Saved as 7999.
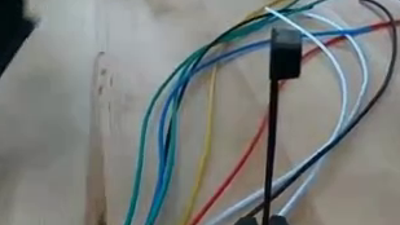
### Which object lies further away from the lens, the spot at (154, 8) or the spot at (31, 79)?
spot at (154, 8)

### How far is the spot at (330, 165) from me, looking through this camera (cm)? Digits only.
19.9

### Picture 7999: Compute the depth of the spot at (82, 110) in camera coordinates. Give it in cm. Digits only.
25.9

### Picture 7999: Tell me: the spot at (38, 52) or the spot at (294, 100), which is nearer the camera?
spot at (294, 100)

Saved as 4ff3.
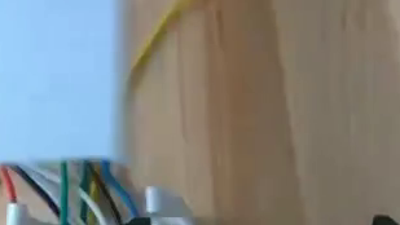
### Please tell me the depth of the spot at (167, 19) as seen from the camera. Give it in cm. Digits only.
18.4

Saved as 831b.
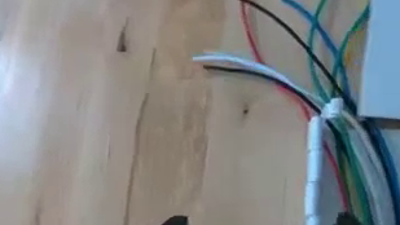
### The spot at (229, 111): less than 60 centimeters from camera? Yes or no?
yes

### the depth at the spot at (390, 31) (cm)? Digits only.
22.2

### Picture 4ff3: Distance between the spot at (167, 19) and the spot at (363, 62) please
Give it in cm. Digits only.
8.2

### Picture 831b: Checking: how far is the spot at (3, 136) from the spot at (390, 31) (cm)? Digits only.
26.2

